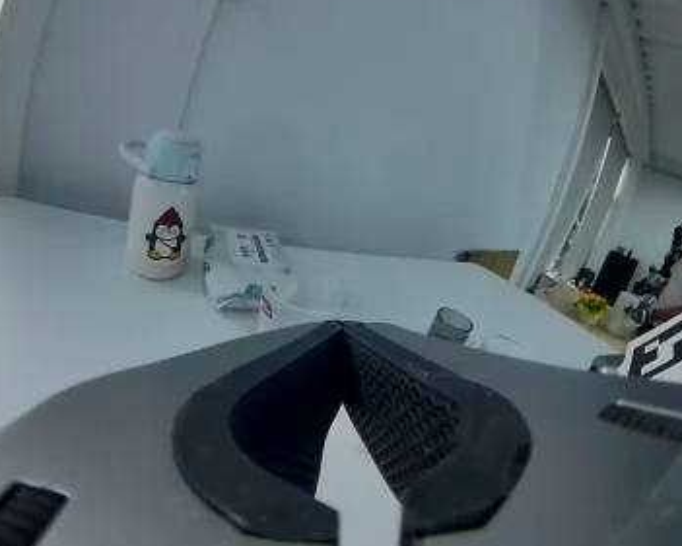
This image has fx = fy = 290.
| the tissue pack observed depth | 0.36 m |
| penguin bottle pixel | x=160, y=208 |
